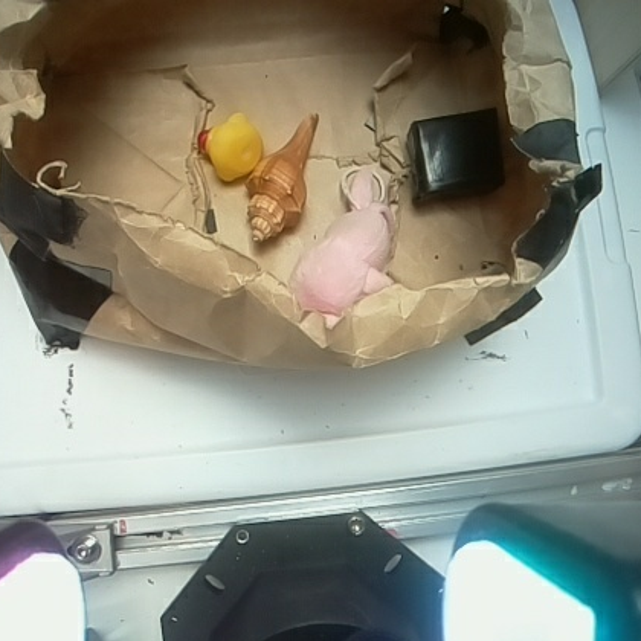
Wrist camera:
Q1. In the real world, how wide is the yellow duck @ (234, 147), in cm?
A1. It measures about 3.3 cm.

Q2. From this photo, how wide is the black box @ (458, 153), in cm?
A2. That'd be about 5.0 cm.

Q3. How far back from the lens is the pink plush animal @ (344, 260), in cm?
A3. It's about 25.5 cm away.

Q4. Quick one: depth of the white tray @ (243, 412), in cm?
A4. About 29.5 cm from the camera.

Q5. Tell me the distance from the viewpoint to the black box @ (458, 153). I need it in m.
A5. It's roughly 0.265 m from the lens.

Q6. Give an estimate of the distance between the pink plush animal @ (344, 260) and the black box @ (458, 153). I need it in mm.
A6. They're about 89 mm apart.

